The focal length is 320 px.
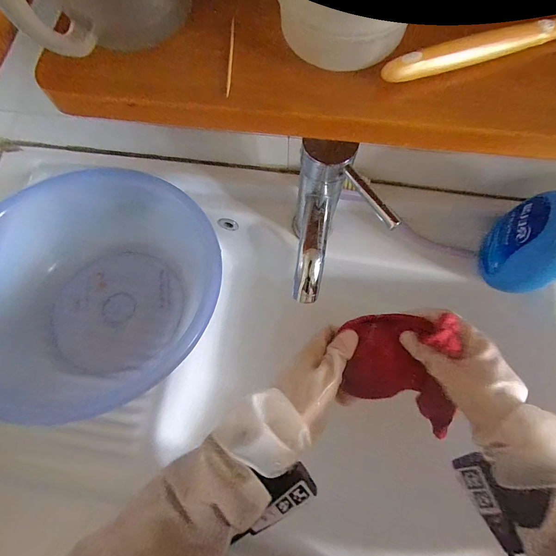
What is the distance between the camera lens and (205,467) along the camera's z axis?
0.274m

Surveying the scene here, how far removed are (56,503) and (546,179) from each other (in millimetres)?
848

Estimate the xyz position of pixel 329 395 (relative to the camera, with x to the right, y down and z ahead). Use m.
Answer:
(0.050, 0.113, 0.314)

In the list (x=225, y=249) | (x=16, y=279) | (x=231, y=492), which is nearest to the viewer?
(x=231, y=492)

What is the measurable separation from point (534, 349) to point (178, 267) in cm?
49.7

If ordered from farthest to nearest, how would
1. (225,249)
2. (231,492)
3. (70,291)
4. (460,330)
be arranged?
(225,249), (70,291), (460,330), (231,492)

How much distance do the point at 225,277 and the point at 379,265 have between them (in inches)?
10.85

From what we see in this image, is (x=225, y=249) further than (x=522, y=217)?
Yes

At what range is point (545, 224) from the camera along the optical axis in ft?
1.110

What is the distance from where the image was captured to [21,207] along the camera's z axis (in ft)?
1.454

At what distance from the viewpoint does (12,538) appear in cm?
48.2

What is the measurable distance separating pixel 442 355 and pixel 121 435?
0.381 m

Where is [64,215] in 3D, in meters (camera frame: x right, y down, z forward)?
(-0.314, -0.092, 0.477)

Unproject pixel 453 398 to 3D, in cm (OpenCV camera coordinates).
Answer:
(16.3, 11.2, 30.1)

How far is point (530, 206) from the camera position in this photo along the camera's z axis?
1.235ft

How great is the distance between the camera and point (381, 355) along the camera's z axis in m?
0.344

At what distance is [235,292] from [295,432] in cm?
35.6

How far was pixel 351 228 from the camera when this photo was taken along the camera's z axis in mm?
522

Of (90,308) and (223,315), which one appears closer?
(90,308)

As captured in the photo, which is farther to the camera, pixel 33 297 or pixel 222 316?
pixel 222 316

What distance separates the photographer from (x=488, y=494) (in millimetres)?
282

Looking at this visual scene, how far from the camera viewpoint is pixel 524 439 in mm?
257

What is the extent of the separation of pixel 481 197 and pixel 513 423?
1.004ft
